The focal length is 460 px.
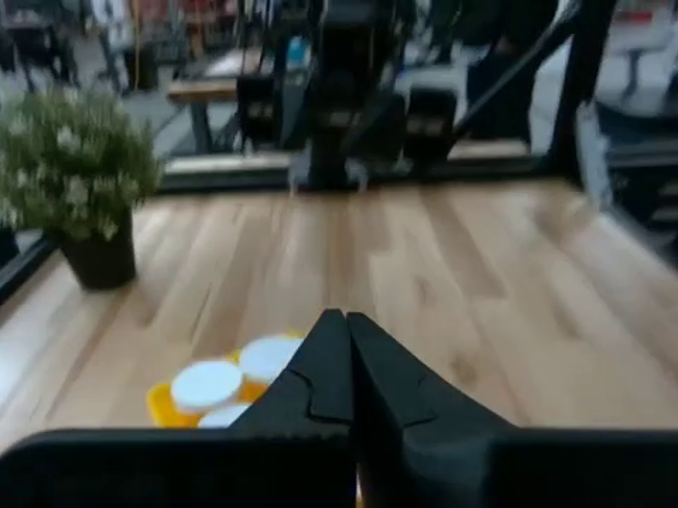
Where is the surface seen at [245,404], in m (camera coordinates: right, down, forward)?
(-0.056, 0.089, 0.267)

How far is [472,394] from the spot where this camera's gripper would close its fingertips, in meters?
0.277

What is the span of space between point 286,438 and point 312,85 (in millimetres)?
381

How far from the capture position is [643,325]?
0.419m

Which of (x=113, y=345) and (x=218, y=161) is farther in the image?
(x=218, y=161)

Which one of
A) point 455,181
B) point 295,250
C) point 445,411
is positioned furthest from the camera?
point 455,181

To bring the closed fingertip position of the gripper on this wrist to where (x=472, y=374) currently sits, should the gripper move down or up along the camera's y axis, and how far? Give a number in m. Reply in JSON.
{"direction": "down", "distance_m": 0.077}

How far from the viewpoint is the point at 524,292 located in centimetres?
46.6

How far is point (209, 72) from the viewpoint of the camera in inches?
71.18

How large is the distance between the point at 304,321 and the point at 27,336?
270mm

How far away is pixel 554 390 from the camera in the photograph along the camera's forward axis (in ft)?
1.167

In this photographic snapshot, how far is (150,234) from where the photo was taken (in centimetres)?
59.7

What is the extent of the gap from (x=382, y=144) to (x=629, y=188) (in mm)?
533

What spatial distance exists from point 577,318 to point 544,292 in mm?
44

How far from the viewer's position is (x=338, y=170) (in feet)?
2.292

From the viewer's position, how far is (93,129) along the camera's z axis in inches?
15.55

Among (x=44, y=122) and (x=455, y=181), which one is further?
(x=455, y=181)

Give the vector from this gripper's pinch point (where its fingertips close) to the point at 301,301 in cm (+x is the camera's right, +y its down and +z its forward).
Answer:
(-4.1, 2.8, 35.4)

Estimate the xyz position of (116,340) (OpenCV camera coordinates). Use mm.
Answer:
(-210, 82, 415)

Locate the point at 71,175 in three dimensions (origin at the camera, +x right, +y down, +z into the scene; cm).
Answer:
(-23.9, -7.0, 39.2)

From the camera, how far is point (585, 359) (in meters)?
0.384

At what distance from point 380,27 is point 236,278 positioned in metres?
0.289

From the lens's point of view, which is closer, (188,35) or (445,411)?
(445,411)

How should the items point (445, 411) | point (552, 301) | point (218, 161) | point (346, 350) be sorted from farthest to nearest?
point (218, 161) > point (552, 301) > point (346, 350) > point (445, 411)

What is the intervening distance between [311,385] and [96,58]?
5.134m

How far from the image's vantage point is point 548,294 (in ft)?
1.519

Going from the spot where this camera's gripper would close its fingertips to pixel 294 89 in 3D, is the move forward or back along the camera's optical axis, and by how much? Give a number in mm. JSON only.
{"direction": "forward", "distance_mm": 253}
